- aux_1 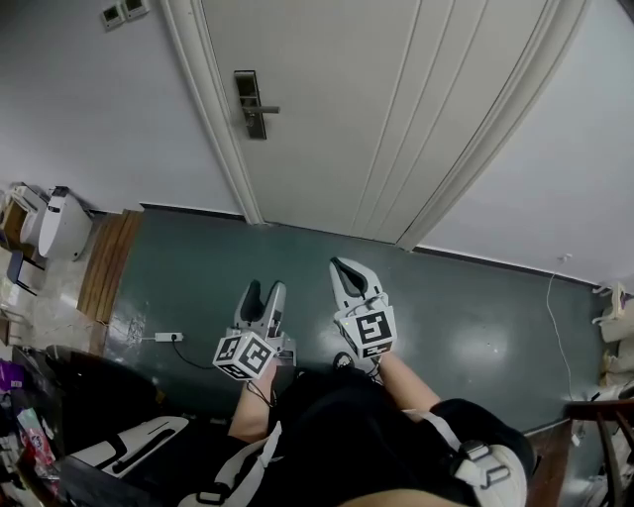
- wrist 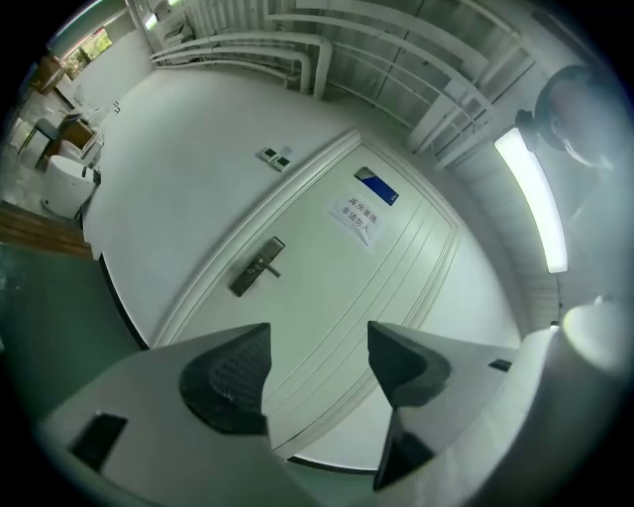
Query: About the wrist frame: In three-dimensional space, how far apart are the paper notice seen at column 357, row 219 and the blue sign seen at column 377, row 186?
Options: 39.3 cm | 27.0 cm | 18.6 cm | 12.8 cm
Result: 27.0 cm
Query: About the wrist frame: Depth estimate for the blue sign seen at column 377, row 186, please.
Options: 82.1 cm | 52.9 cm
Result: 82.1 cm
